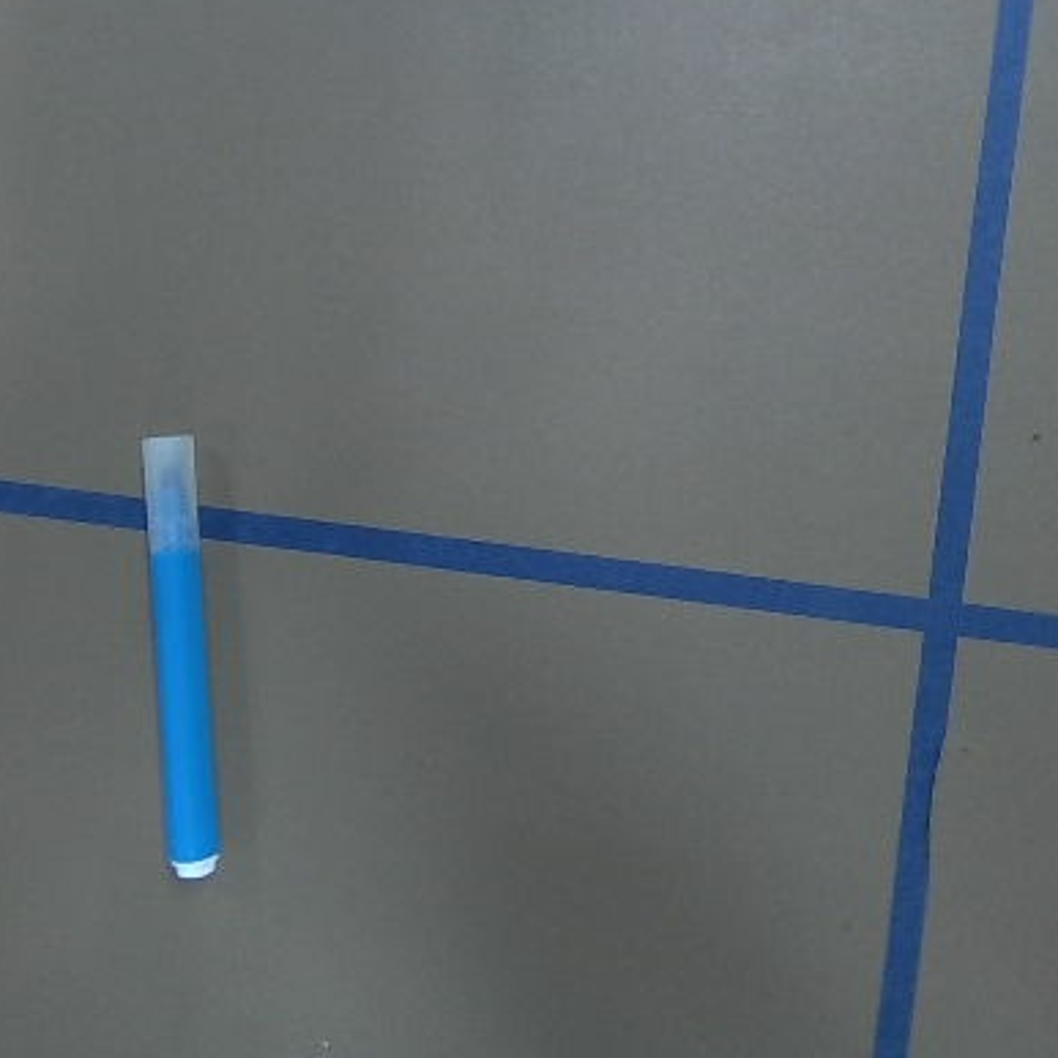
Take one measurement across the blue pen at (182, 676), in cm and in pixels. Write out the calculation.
Real size ≈ 13.1 cm
Opposite edges: (167, 439), (196, 875)
Size in pixels = √((196 - 167)² + (875 - 439)²) = 437 px
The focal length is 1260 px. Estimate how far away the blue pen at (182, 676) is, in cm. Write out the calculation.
Distance = focal length · real size / size in pixels = 1260 · 13.1 / 437 = 37.8 cm
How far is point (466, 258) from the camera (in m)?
0.391
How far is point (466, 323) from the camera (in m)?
0.390
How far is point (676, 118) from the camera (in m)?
0.388
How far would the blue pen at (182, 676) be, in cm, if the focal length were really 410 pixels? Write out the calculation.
Distance = focal length · real size / size in pixels = 410 · 13.1 / 437 = 12.3 cm
